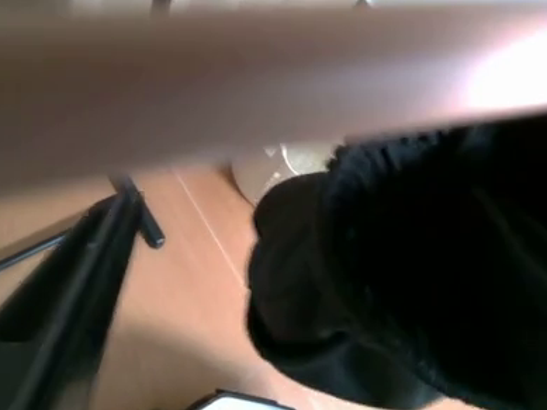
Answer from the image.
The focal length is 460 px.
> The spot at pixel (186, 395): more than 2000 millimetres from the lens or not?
no
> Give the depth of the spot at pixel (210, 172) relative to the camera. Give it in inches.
It's 47.6 inches away.
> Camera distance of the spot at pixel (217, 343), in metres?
Its depth is about 1.077 metres.
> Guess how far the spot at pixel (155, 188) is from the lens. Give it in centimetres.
Estimated at 114.0 centimetres.
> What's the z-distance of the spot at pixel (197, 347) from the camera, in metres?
Roughly 1.057 metres.
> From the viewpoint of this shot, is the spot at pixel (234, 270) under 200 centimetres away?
yes
